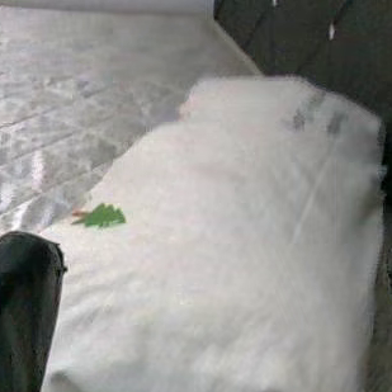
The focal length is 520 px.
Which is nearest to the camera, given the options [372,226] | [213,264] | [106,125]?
[213,264]

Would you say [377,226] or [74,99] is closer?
[377,226]

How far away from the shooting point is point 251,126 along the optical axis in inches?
23.43

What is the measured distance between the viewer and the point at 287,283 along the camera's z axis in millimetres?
419

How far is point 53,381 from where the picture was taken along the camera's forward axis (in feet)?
1.353

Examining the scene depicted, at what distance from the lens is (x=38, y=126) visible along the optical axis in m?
0.882

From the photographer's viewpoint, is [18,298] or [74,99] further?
[74,99]

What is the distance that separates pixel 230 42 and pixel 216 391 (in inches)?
44.36

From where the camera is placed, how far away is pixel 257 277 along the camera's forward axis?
420 millimetres

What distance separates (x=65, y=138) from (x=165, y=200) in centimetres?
43.0

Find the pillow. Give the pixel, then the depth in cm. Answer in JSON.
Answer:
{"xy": [219, 263], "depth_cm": 42.7}

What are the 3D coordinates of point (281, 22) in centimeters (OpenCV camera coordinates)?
(18.0, -37.0, 111.9)

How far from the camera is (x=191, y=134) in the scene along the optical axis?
1.902 ft

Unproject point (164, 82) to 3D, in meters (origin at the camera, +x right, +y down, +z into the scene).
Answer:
(-0.069, -0.242, 1.112)

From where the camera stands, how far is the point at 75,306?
425 millimetres

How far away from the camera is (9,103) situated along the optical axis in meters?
0.941

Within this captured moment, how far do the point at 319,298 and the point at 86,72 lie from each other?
32.94 inches
